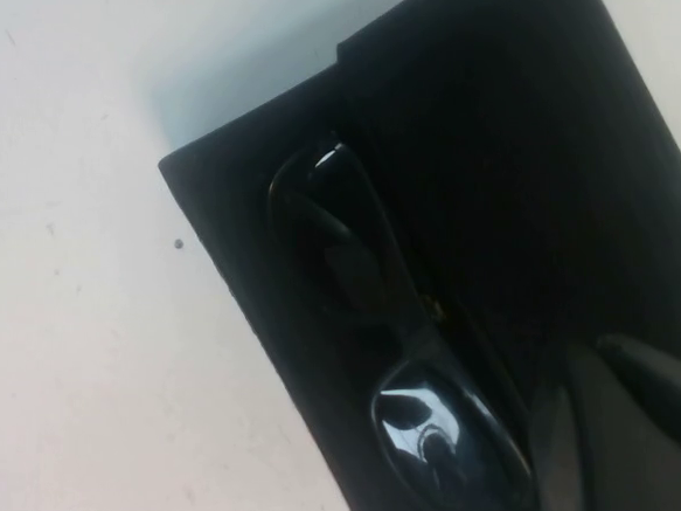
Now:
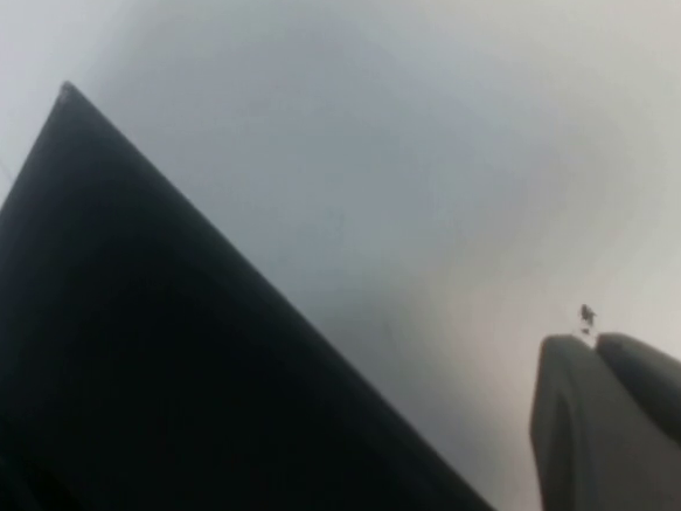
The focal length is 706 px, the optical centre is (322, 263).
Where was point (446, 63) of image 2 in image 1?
out of view
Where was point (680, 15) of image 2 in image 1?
out of view
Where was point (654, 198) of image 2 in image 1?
out of view
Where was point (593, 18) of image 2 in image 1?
out of view
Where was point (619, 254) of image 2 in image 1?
out of view
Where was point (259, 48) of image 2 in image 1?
out of view
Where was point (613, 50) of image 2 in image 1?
out of view
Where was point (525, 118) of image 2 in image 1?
out of view
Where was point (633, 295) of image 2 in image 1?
out of view
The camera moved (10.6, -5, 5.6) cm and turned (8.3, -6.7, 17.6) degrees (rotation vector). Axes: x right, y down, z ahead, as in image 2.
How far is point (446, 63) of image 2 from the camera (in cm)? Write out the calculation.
Same point in image 1: out of view, so can't triangulate
Depth by eye ≈ 18.9 cm
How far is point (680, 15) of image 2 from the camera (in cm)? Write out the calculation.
Same point in image 1: out of view, so can't triangulate
Depth by eye ≈ 17.7 cm
